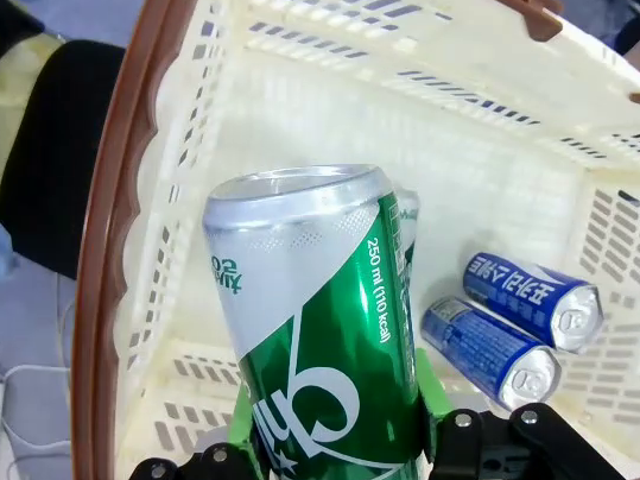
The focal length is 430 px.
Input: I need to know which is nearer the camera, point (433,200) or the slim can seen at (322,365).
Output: the slim can seen at (322,365)
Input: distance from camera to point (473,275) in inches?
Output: 14.0 in
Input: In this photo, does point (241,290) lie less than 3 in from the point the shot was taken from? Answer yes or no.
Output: no
